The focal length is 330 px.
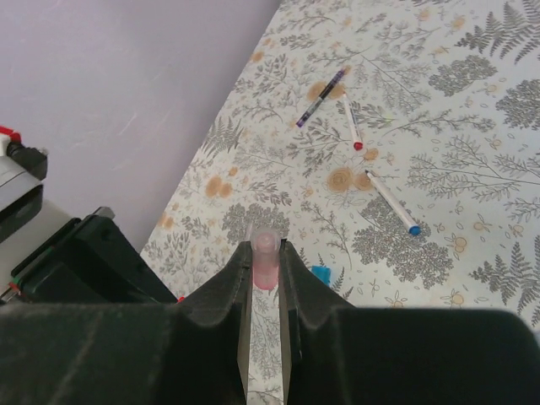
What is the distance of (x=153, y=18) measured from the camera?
2.039 feet

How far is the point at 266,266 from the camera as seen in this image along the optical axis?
0.144m

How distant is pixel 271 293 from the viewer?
0.483 metres

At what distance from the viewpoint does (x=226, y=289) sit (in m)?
0.090

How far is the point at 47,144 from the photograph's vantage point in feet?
1.952

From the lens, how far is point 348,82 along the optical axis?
526mm

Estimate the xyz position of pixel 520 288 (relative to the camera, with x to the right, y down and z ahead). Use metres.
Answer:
(0.234, 0.077, 0.307)

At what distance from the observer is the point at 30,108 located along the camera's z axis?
560 millimetres

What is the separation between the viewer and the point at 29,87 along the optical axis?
0.548 m

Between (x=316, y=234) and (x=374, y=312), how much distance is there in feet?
1.437

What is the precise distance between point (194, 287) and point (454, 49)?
541mm

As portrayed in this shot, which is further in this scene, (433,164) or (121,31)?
(121,31)

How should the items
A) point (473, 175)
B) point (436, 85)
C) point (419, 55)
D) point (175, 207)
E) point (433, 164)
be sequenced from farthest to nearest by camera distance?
1. point (175, 207)
2. point (419, 55)
3. point (436, 85)
4. point (433, 164)
5. point (473, 175)

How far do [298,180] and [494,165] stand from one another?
260 mm

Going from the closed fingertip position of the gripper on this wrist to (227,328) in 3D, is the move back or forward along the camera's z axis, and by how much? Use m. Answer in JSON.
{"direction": "back", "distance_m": 0.090}

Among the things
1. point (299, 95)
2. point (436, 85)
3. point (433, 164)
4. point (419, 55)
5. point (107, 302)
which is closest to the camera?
point (107, 302)

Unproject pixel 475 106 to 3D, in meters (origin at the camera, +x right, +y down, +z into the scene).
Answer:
(0.243, -0.118, 0.388)

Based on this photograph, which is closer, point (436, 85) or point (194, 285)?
point (436, 85)

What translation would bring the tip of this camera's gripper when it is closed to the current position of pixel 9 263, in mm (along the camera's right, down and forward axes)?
(-145, 13, 35)

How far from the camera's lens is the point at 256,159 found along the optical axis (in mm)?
604

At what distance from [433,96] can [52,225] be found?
0.440 meters

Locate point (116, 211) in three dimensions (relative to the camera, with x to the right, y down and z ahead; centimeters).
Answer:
(-33.6, 1.1, 71.9)

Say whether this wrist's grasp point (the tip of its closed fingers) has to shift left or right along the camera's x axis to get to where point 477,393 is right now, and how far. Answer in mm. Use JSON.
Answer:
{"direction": "right", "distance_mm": 20}

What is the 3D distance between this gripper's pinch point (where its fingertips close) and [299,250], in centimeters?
33.6

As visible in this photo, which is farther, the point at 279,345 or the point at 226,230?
the point at 226,230

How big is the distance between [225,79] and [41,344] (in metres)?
0.790

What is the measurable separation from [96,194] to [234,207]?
0.307 metres
